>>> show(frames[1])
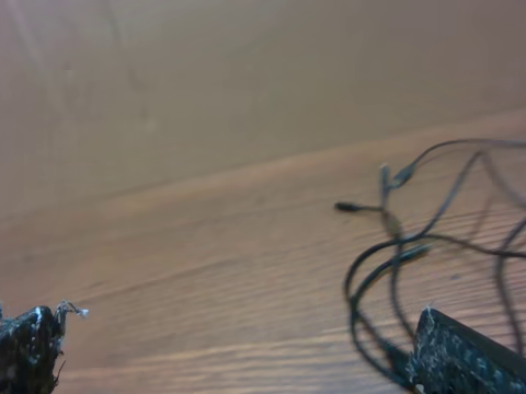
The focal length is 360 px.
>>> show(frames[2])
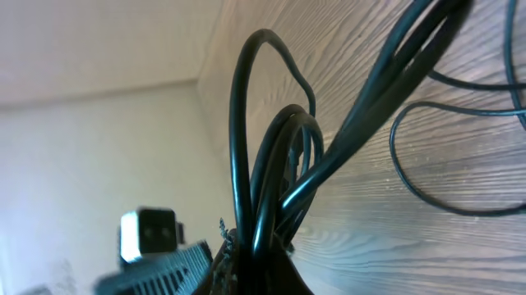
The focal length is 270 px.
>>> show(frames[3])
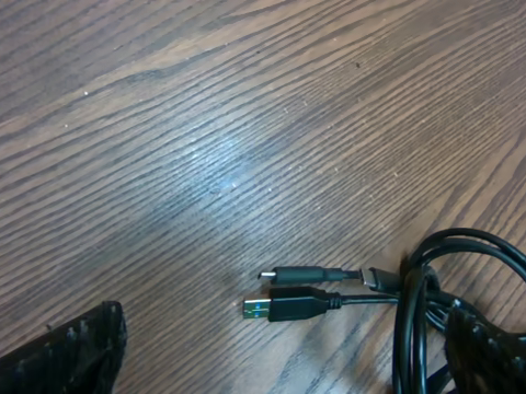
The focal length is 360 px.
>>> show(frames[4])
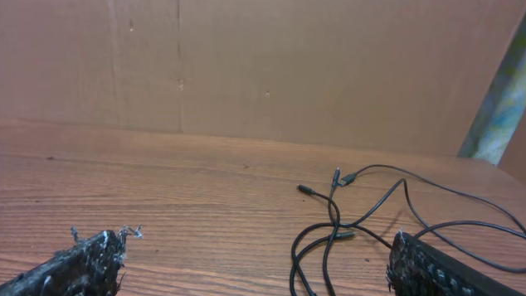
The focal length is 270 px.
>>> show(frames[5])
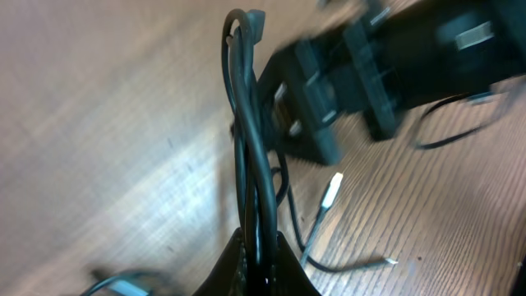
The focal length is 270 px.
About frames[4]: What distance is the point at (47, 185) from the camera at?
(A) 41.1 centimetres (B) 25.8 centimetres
(A) 41.1 centimetres
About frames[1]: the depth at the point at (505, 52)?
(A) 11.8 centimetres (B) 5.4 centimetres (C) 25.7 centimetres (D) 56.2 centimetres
(D) 56.2 centimetres
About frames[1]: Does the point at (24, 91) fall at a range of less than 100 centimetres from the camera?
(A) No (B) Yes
(B) Yes
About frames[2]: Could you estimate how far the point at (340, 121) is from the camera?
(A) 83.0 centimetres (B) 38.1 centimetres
(B) 38.1 centimetres
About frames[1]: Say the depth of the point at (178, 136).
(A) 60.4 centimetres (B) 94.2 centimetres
(A) 60.4 centimetres
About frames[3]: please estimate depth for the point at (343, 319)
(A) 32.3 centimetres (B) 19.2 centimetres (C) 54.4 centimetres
(B) 19.2 centimetres
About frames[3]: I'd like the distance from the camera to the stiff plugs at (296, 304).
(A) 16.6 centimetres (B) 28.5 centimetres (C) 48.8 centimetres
(A) 16.6 centimetres
